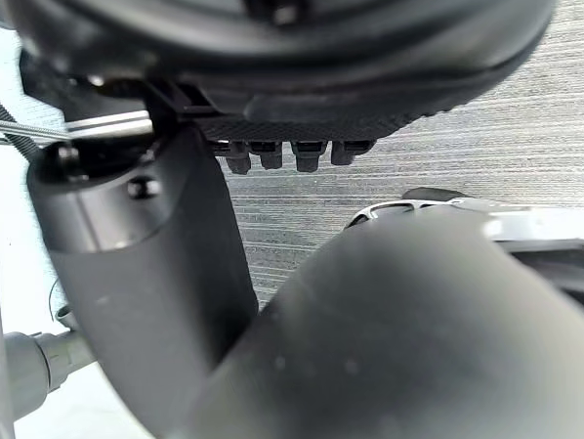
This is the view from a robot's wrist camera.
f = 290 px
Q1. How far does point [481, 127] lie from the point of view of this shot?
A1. Around 51.0 cm

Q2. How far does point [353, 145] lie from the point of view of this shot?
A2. Around 10.7 cm

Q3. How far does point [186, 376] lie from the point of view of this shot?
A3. Around 6.1 cm

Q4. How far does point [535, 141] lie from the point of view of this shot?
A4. Around 48.2 cm

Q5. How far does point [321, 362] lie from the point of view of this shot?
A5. Around 6.2 cm

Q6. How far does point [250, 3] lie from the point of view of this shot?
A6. Around 4.1 cm

